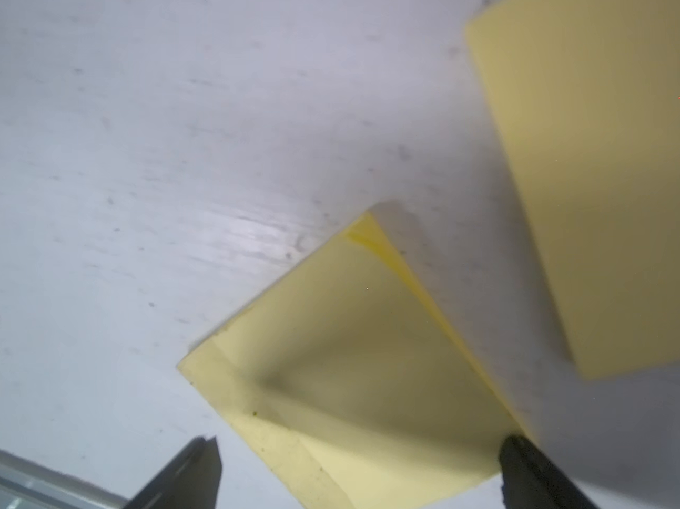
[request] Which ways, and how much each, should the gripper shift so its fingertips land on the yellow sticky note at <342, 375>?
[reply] 3 mm left / 19 mm up / 9 mm forward
